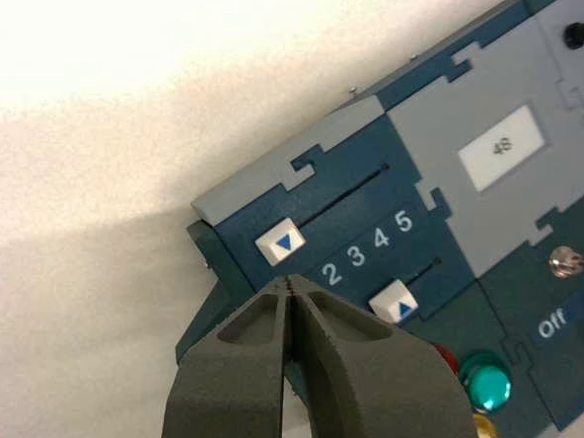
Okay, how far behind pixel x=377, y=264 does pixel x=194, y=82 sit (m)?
Around 0.054 m deeper.
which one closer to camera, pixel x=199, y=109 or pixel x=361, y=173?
Pretty sure it's pixel x=361, y=173.
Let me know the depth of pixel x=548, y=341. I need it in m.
Estimated at 0.245 m.
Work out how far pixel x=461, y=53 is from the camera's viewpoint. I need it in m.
Approximately 0.222 m.
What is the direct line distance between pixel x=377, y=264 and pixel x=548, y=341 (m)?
Roughly 0.115 m in a straight line.
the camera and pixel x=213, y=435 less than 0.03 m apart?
No.
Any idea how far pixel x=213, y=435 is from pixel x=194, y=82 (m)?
Looks like 0.238 m.
